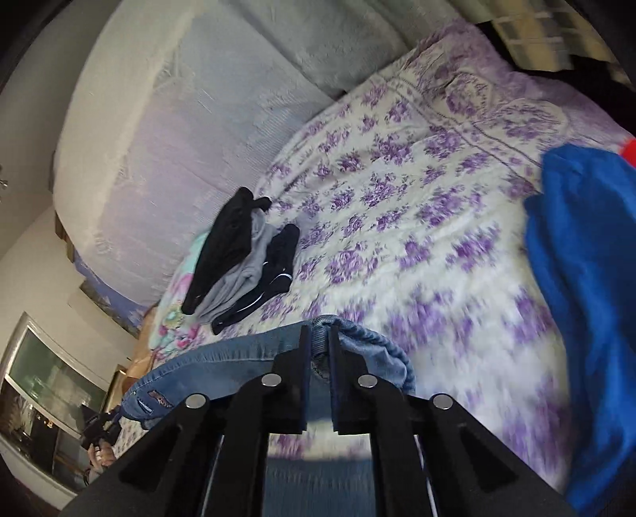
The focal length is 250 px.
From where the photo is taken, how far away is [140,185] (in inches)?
28.25

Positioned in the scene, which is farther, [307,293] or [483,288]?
[307,293]

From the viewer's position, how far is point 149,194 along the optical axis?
74.2 cm

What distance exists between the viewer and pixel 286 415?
0.064 metres

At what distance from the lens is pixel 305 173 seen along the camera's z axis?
21.83 inches

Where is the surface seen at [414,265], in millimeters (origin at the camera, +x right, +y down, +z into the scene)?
(106, -8, 264)

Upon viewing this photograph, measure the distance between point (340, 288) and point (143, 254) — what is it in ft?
3.510

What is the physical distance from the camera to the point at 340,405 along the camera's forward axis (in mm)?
69

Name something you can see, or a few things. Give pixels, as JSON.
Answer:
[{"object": "pants", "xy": [239, 358]}, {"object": "blue garment", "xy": [588, 298]}]

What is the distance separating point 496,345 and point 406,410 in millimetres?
138

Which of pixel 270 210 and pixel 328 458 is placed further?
pixel 270 210

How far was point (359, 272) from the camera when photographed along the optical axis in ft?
1.075

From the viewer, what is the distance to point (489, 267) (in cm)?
18.8

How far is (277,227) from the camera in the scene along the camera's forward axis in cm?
62.1

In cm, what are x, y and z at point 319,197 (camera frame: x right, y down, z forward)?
(-0.3, -17.0, 54.3)

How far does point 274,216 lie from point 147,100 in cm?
62.7

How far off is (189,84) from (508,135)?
0.776 m

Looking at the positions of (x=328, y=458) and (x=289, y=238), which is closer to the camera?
(x=328, y=458)
